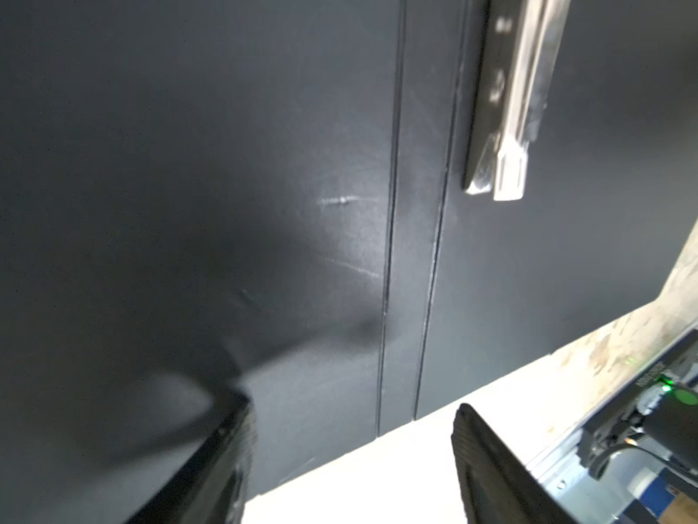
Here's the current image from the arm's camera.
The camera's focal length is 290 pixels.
Which one is closer up, pixel [22, 349] or pixel [386, 281]?
Pixel [22, 349]
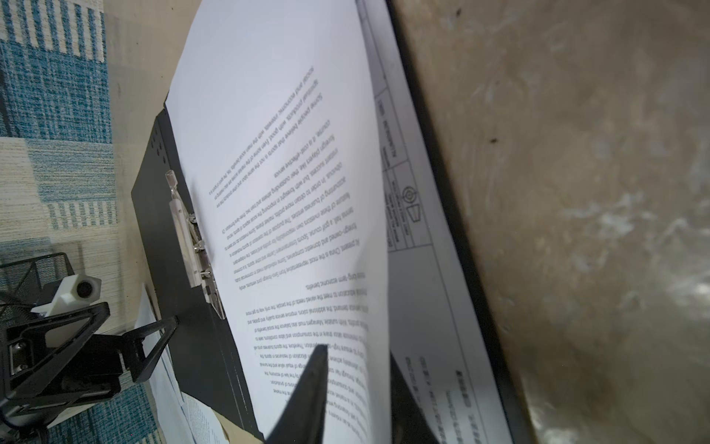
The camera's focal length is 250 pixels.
Which one is closer up, pixel [395, 56] or pixel [208, 335]?
Pixel [395, 56]
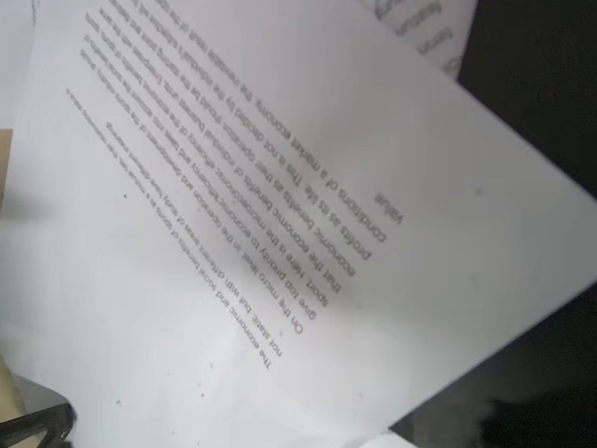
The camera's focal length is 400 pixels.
Which one is closer up, pixel [585, 269] or pixel [31, 273]?
Pixel [585, 269]
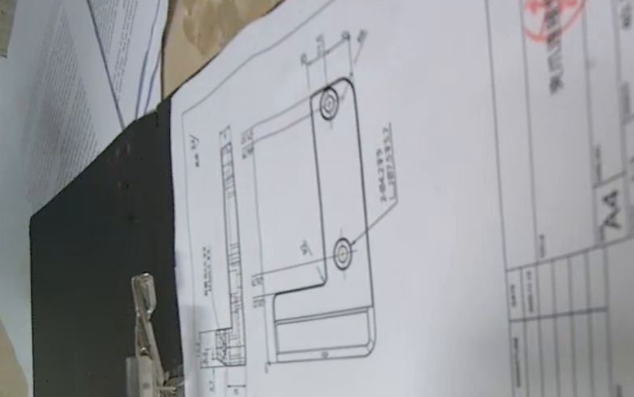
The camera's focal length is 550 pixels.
Which one is closer up, pixel [458, 269] or pixel [226, 153]?
Pixel [458, 269]
